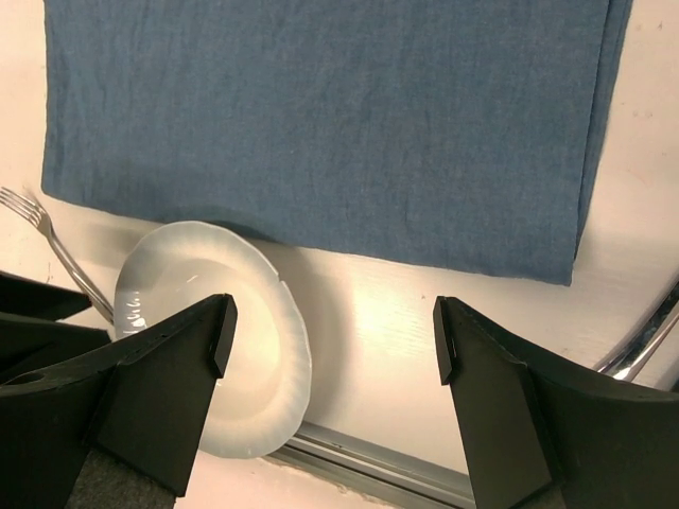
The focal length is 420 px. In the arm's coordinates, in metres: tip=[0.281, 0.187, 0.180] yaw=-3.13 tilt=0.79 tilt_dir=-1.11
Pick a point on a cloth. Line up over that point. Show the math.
Cloth: at (411, 132)
Going straight down, the gripper lands at: (431, 244)
Offset right in the picture ≈ -0.017 m
Offset up in the picture ≈ 0.076 m
Picture right, in the arm's axes = (cos(yaw), sin(yaw)) = (cos(-3.13), sin(-3.13)) = (-1.000, -0.012)
Picture up, in the arm's axes = (-sin(yaw), cos(yaw)) = (0.012, -1.000)
Move = offset right × picture right + offset up × picture up = -0.017 × (-1.000, -0.012) + 0.076 × (0.012, -1.000) = (0.018, -0.076) m
Target = tip + move = (0.281, 0.187) + (0.018, -0.076) = (0.299, 0.111) m
Distance to move = √(0.018² + (-0.076)²) = 0.078 m
Already lined up (within 0.02 m)? 0.078 ≥ 0.02, so no
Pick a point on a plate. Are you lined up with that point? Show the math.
Plate: at (189, 260)
Going straight down, the gripper lands at: (431, 244)
Offset right in the picture ≈ -0.209 m
Offset up in the picture ≈ -0.027 m
Picture right, in the arm's axes = (cos(yaw), sin(yaw)) = (cos(-3.13), sin(-3.13)) = (-1.000, -0.012)
Picture up, in the arm's axes = (-sin(yaw), cos(yaw)) = (0.012, -1.000)
Move = offset right × picture right + offset up × picture up = -0.209 × (-1.000, -0.012) + (-0.027) × (0.012, -1.000) = (0.209, 0.030) m
Target = tip + move = (0.281, 0.187) + (0.209, 0.030) = (0.490, 0.217) m
Distance to move = √(0.209² + 0.030²) = 0.211 m
Lined up (within 0.02 m)? 0.211 ≥ 0.02, so no
